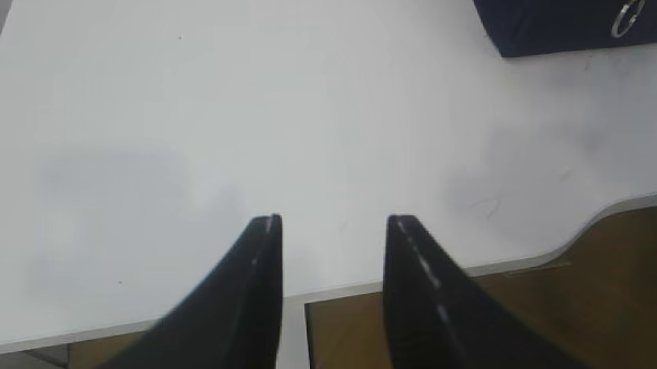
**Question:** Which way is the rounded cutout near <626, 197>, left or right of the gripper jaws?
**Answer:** right

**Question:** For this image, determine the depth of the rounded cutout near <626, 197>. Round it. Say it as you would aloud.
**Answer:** thirteen inches

